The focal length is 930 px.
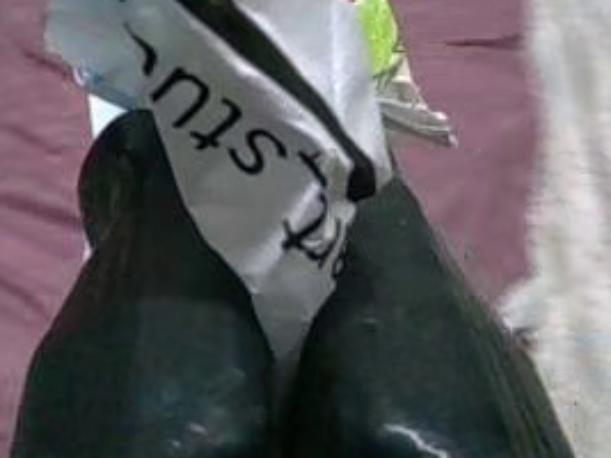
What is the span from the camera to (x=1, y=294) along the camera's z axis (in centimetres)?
46.8

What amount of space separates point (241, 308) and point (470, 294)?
0.66 inches

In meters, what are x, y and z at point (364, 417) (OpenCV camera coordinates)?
(0.003, 0.011, 0.061)

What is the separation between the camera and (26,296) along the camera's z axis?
18.34 inches

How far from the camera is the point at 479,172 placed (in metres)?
0.582

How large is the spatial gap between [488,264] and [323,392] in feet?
1.576

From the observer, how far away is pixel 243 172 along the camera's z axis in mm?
61

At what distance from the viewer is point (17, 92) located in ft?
1.986

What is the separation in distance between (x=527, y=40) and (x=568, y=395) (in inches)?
11.98

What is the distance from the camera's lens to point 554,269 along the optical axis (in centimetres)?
56.4

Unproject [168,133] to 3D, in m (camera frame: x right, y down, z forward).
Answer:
(-0.009, -0.006, 0.061)

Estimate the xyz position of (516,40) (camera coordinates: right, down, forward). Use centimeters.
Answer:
(15.1, -13.8, 69.3)

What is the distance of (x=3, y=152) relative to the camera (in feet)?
1.838

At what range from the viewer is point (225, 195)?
62mm

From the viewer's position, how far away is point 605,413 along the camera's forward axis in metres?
0.502

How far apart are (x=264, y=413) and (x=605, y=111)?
2.112 ft
